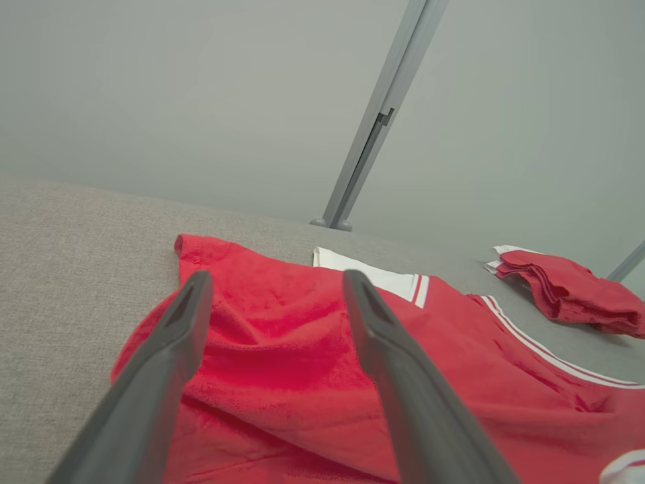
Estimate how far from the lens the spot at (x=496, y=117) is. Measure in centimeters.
Somewhere near 77.0 centimeters.
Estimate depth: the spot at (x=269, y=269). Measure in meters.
About 0.287 meters.
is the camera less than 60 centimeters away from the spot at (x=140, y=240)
yep
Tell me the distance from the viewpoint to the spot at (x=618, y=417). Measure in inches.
9.2 inches, roughly.
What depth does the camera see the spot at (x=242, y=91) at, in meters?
0.600 meters or so.
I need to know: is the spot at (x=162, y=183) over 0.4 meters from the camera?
yep
